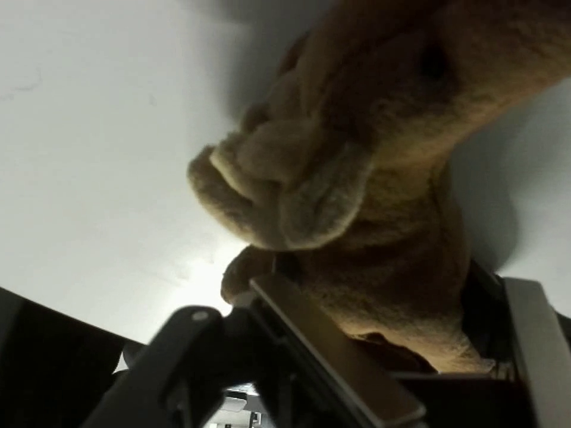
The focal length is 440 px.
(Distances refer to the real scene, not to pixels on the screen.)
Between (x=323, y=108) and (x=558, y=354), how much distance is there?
76mm

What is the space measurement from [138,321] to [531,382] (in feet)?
0.780

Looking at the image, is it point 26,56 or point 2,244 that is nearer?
point 26,56

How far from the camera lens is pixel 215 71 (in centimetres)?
14.2

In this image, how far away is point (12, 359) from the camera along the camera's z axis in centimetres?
85.7

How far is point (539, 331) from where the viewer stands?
0.336ft

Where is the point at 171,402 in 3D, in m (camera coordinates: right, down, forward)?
(-0.022, 0.037, 0.085)

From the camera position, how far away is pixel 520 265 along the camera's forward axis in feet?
0.699

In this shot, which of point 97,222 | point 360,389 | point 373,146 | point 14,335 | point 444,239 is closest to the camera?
point 360,389

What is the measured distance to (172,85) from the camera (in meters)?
0.146

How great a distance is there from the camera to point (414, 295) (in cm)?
13.8

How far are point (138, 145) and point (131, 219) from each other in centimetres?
4.5

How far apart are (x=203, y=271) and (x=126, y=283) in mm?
46

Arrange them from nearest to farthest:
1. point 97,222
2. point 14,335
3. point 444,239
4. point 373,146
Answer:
point 373,146, point 444,239, point 97,222, point 14,335

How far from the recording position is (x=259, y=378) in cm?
11.8

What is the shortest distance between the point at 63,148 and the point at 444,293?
5.84 inches

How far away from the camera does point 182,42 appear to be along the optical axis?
135 mm

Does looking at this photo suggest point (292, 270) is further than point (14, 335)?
No

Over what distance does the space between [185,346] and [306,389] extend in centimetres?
2.9

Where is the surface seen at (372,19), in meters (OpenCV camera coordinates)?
(0.020, -0.045, 0.100)

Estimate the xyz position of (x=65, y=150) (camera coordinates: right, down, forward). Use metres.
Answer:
(-0.084, -0.024, 0.169)

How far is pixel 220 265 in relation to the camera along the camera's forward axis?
22.2 cm

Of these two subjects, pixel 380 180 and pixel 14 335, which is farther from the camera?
pixel 14 335
